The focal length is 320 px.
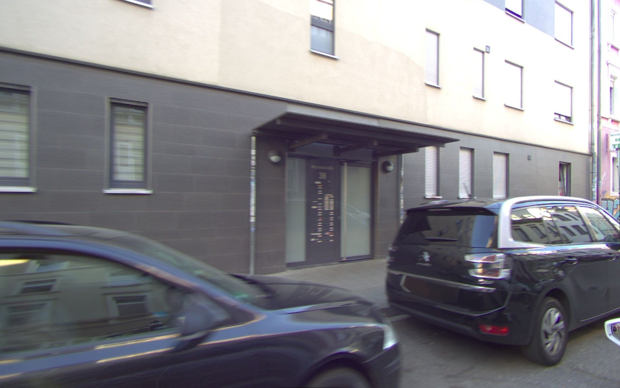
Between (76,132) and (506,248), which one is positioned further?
(76,132)

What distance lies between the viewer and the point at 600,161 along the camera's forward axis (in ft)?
45.2

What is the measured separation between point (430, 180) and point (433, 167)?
358 mm

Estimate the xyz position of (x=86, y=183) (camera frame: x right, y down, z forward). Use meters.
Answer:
(-3.29, -0.18, 4.64)

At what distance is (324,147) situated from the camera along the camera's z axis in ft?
22.0

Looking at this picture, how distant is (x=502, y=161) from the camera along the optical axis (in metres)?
10.3

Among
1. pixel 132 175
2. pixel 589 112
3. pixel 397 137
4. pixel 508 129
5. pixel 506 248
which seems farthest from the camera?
pixel 589 112

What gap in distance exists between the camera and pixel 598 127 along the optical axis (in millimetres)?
13650

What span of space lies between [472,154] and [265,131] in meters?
6.57

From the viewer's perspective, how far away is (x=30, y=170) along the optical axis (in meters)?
4.37

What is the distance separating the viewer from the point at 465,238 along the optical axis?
124 inches

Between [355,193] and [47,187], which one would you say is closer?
[47,187]

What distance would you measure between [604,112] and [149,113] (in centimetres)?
1809

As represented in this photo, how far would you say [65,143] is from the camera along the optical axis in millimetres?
4502

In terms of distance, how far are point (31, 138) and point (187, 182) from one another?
81.5 inches

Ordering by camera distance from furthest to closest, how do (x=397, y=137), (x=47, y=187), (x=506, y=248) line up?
(x=397, y=137) → (x=47, y=187) → (x=506, y=248)

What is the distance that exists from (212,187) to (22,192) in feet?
8.25

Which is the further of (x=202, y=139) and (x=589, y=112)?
(x=589, y=112)

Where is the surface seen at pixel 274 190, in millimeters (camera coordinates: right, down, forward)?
(-729, -104, 6114)

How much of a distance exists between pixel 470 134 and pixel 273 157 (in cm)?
628

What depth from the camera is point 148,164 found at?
16.6 feet

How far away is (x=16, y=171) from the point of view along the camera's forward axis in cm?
450

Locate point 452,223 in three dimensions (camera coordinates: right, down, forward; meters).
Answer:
(1.50, 0.28, 3.39)
